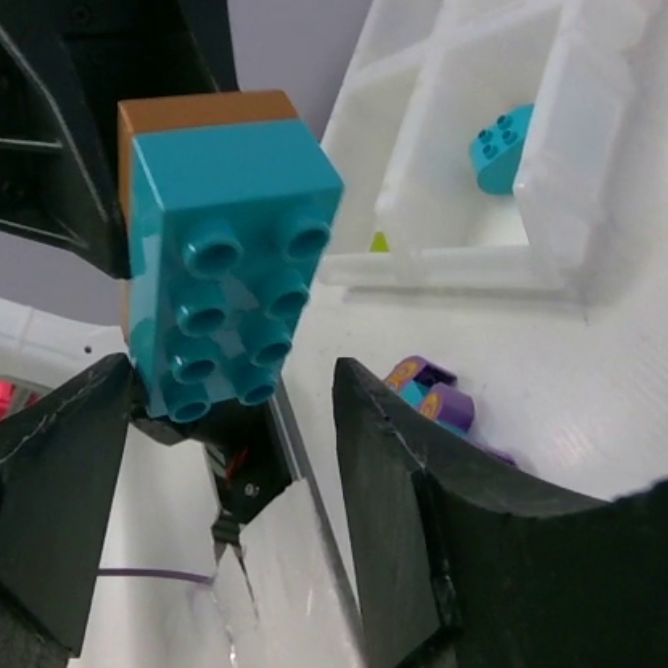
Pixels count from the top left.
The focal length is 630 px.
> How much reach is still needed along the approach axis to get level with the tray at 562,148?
219 millimetres
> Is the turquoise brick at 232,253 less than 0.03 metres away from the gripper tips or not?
no
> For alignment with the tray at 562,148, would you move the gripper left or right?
right
